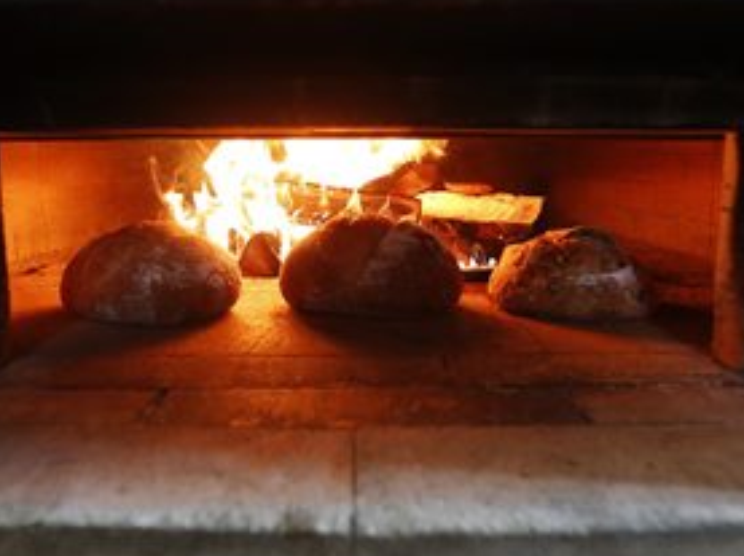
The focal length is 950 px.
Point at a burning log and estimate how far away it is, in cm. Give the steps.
Location: (484, 208)
Opposite edges: (420, 202), (538, 213)
Size in pixels = √((538 - 420)² + (213 - 202)²) = 119 px
Real size ≈ 14.5 cm
Depth = focal length × real size / size in pixels = 950 × 14.5 / 119 = 115.8 cm
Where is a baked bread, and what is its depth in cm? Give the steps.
Location: (369, 269)
Opposite edges: (283, 267), (457, 272)
Size in pixels = √((457 - 283)² + (272 - 267)²) = 174 px
Real size ≈ 17.2 cm
Depth = focal length × real size / size in pixels = 950 × 17.2 / 174 = 93.9 cm
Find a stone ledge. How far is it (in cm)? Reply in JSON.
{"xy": [363, 503], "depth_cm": 53.5}
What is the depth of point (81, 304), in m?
0.920
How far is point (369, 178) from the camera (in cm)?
120.0
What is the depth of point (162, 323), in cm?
90.2
